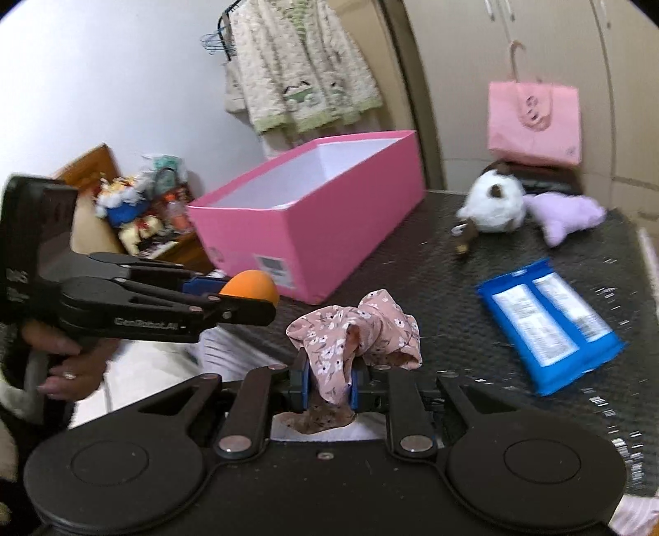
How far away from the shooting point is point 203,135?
1381 mm

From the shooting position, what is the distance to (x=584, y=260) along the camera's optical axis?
246 millimetres

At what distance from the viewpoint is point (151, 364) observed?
2.209 ft

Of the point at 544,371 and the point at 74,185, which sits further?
the point at 74,185

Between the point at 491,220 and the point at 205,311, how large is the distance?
12.16 inches

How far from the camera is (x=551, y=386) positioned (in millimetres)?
157

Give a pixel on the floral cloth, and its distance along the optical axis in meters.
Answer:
[358,334], 0.124 meters

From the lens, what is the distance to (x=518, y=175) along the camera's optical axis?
767 mm

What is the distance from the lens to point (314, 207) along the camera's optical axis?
0.921 ft

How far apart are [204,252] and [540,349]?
1241 mm

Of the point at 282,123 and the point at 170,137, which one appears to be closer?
the point at 282,123

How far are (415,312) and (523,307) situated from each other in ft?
0.33

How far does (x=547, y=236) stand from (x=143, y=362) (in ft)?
2.86

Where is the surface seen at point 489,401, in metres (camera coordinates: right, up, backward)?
(0.045, -0.032, -0.072)

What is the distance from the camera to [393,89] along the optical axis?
43.85 inches

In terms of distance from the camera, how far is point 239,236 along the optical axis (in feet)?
1.06

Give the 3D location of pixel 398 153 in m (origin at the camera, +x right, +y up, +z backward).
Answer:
(0.098, 0.178, -0.377)

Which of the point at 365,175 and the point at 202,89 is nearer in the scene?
the point at 365,175
